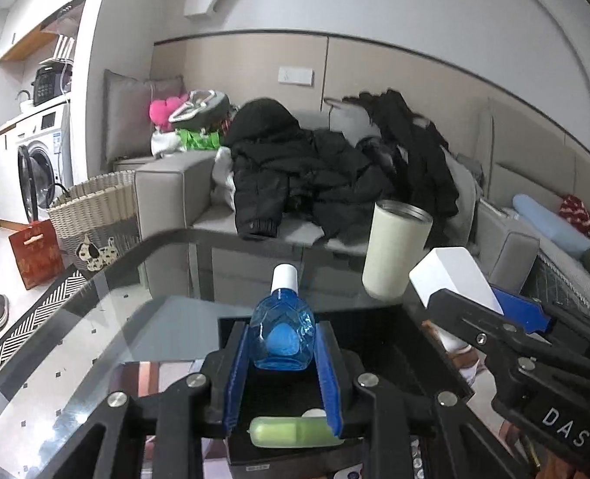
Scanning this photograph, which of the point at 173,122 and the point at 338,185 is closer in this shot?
the point at 338,185

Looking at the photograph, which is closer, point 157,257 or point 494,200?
point 157,257

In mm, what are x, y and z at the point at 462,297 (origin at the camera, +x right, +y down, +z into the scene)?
(79, 25, 105)

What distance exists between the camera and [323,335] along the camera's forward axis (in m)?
0.11

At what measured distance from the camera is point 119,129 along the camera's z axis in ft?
3.28

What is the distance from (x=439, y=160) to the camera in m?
0.73

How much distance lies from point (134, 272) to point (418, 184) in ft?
2.49

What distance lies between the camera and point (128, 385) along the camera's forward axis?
0.602 feet

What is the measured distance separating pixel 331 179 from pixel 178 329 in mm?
691

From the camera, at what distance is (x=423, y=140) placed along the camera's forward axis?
75.2 centimetres

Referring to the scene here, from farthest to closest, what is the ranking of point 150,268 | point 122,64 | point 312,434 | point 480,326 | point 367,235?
point 122,64 → point 367,235 → point 150,268 → point 312,434 → point 480,326

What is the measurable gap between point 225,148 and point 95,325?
842mm

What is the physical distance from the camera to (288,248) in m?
0.50

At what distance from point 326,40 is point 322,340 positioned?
4.833 feet

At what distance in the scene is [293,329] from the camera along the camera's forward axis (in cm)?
11.2

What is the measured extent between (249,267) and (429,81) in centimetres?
136.7

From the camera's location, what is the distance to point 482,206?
0.81 m

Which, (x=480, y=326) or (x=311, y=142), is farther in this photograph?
(x=311, y=142)

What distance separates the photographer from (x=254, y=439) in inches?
4.27

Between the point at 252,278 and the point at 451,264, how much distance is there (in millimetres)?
323

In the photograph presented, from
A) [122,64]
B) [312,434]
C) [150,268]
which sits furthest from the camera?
[122,64]

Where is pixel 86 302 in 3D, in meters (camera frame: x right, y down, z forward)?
(-0.287, 0.082, 0.279)

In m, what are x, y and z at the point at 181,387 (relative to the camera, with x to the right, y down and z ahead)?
(-0.035, 0.045, 0.069)
